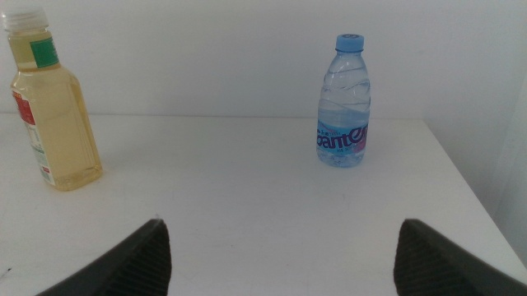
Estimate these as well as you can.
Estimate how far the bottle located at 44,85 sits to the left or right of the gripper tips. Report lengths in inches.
Probably 9.3 inches left.
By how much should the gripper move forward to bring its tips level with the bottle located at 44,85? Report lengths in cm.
Roughly 28.8 centimetres.
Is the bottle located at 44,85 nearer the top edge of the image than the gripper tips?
Yes.
